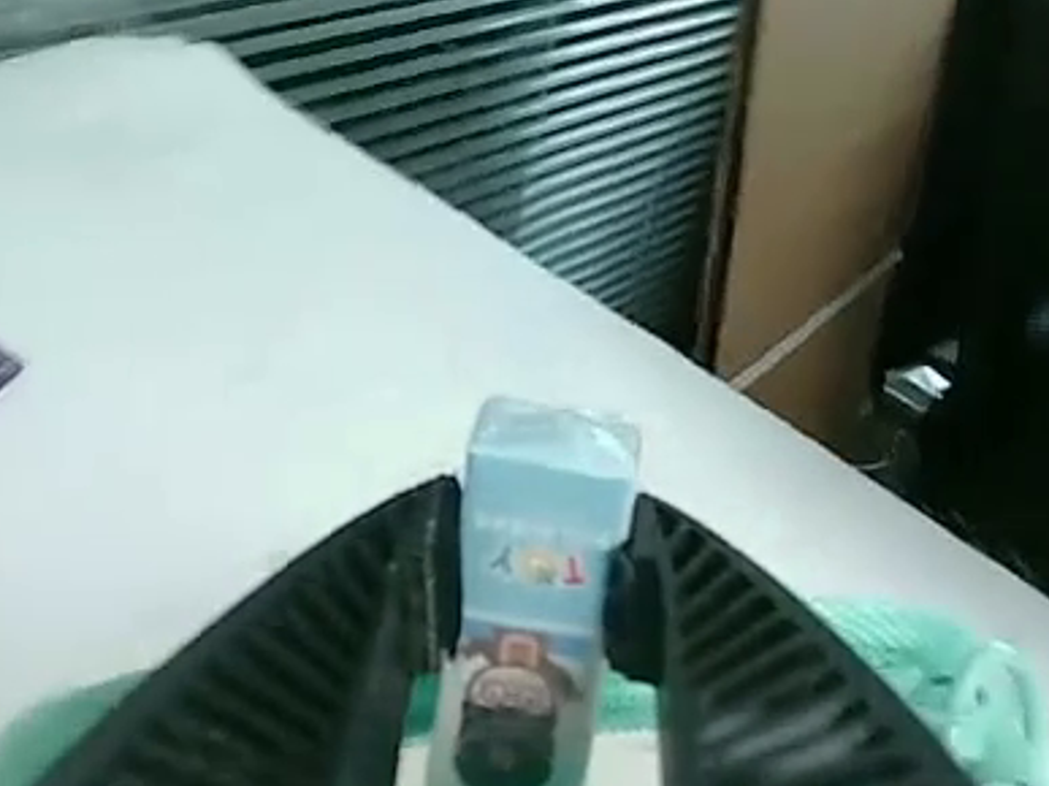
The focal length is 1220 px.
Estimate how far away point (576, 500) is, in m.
0.130
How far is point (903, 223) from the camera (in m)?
1.409
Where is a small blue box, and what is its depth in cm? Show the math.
Location: (548, 459)
Endpoints: (458, 636), (603, 656)
Size in pixels = √((603 - 458)² + (656 - 636)²) = 146 px
True size ≈ 1.6 cm
Depth = focal length × true size / size in pixels = 1220 × 1.6 / 146 = 13.4 cm
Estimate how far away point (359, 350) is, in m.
0.510
